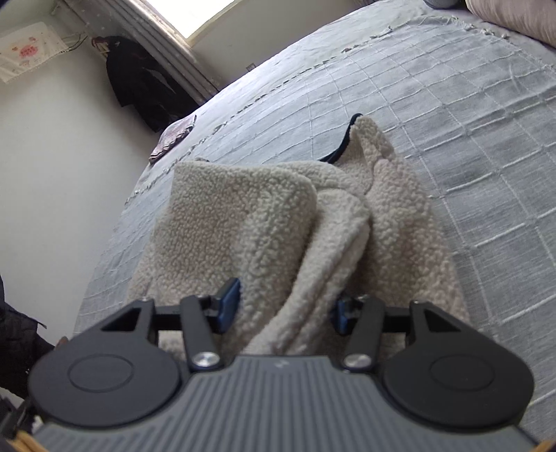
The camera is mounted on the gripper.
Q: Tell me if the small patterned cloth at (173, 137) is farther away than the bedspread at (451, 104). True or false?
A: true
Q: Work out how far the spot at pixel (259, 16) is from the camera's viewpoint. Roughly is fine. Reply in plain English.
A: The camera sees the spot at pixel (259, 16) at a depth of 1714 mm.
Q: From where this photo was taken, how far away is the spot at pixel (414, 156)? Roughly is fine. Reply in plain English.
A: The estimated depth of the spot at pixel (414, 156) from the camera is 265 mm.
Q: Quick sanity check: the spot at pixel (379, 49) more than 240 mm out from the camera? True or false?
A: true
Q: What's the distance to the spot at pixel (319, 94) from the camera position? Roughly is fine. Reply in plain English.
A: The spot at pixel (319, 94) sits 519 mm from the camera.
